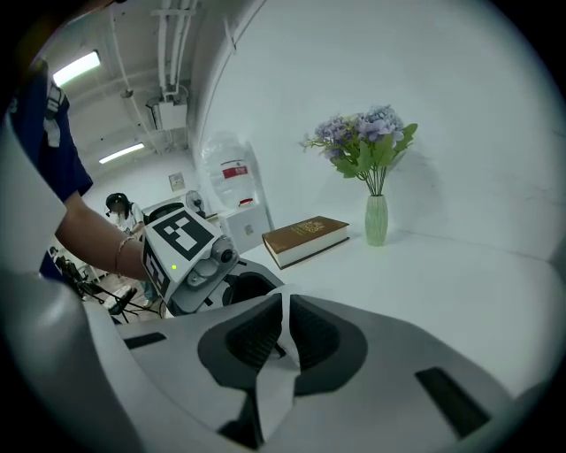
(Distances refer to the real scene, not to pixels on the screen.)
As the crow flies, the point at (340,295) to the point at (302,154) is 22 in.
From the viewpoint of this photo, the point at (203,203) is 162 in away.
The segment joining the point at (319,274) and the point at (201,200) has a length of 182 in.
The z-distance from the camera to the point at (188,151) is 160 in.
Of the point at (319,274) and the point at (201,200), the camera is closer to the point at (319,274).
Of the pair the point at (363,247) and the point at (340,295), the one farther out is the point at (363,247).
